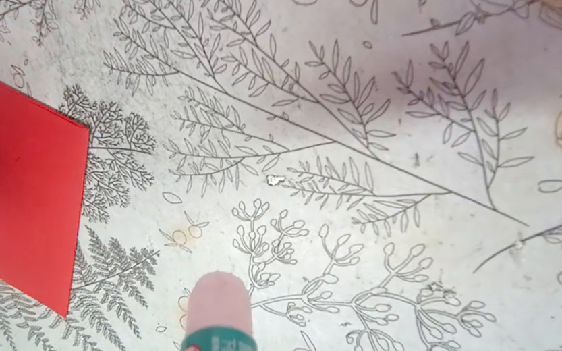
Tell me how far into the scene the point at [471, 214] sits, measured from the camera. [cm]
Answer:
approximately 15.0 centimetres
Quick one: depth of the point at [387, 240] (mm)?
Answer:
approximately 160 millimetres
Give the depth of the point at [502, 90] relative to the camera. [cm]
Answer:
approximately 13.8 centimetres
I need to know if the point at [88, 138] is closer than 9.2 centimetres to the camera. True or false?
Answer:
false
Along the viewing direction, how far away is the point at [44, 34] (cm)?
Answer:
approximately 17.2 centimetres
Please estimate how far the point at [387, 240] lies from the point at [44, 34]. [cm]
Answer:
approximately 14.8 centimetres
